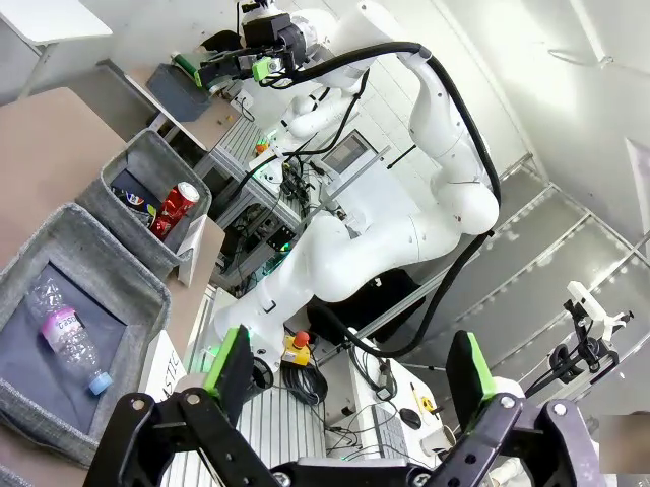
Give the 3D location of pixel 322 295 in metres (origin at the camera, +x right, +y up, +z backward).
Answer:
(-0.007, -0.102, -0.796)

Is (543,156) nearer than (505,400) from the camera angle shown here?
No

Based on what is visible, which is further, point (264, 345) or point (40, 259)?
point (264, 345)

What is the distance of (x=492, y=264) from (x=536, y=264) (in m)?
0.42

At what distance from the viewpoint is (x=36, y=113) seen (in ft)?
1.86

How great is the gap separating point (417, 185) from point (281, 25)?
3.12 meters

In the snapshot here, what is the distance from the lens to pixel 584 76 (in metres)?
1.70

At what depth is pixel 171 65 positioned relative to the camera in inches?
59.15

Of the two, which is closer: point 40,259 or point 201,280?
point 40,259

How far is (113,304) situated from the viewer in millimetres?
493

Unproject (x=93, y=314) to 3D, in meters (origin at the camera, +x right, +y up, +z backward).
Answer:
(-0.344, -0.097, -0.466)

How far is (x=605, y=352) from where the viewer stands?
49.6 centimetres

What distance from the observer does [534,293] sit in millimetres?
2536

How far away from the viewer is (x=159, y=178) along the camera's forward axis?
77.4 cm

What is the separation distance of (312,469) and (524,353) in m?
2.78

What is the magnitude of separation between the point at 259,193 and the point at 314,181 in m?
0.73

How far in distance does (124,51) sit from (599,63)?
362.2 cm

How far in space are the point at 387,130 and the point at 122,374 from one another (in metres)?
3.05

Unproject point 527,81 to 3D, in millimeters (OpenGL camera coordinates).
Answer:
(1564, 1297, -2351)

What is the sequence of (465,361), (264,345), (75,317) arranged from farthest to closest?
(264,345) → (75,317) → (465,361)

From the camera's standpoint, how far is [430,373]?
2744mm

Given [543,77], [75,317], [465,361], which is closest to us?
[465,361]

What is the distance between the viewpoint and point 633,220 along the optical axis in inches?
80.67
